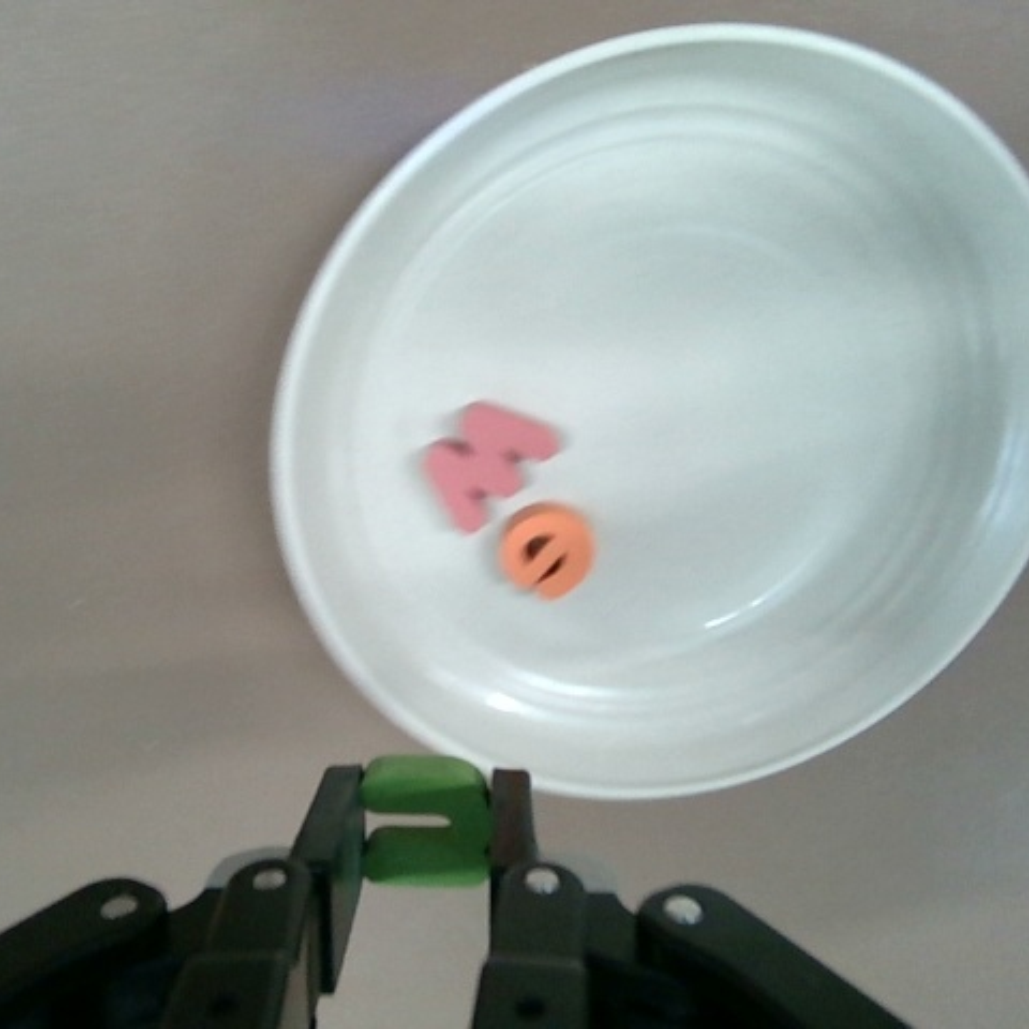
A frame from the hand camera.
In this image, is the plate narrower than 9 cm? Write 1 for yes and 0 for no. 0
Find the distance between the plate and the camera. That's 20.3 cm.
